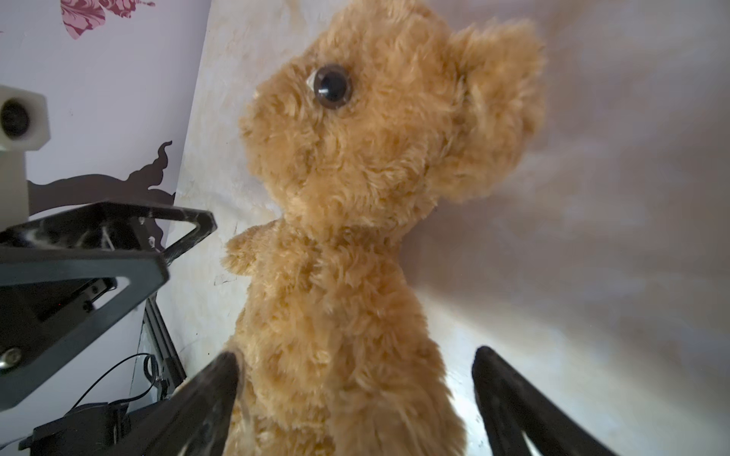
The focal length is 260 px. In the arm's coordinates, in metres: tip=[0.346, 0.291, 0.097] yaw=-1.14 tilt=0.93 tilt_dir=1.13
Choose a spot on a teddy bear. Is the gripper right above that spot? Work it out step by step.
Teddy bear: pixel (394, 121)
Going straight down, the gripper lands at: (351, 362)
Gap right in the picture ≈ 0.021 m
Gap up in the picture ≈ 0.083 m
Picture right, in the arm's axes = (cos(yaw), sin(yaw)) = (cos(-1.14), sin(-1.14)) = (0.418, -0.909)
Picture up, in the arm's axes = (-sin(yaw), cos(yaw)) = (0.909, 0.418)
Move = gap right × picture right + gap up × picture up = 0.021 × (0.418, -0.909) + 0.083 × (0.909, 0.418) = (0.084, 0.016) m
New position = tip + move = (0.346, 0.291) + (0.084, 0.016) = (0.430, 0.307) m
Length of the move = √(0.084² + 0.016²) = 0.086 m
Lined up (within 0.02 m)? 0.086 ≥ 0.02, so no
